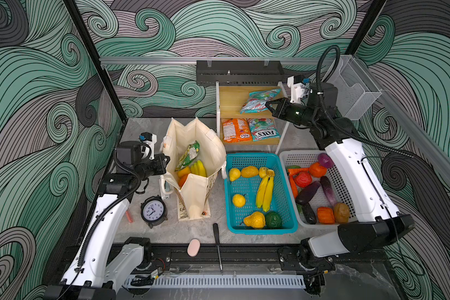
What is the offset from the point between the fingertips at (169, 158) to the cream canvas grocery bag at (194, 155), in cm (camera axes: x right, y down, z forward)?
8.3, 0.8, 19.7
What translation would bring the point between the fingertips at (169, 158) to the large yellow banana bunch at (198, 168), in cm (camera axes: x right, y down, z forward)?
10.2, 6.6, 16.8
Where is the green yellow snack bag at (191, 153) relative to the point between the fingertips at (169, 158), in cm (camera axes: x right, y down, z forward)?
6.6, -0.3, 18.2
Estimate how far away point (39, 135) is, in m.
0.662
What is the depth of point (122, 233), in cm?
81.4
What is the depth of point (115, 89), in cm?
111.6
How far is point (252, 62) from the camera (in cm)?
95.4
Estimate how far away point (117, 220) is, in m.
0.470
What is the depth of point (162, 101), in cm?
118.2
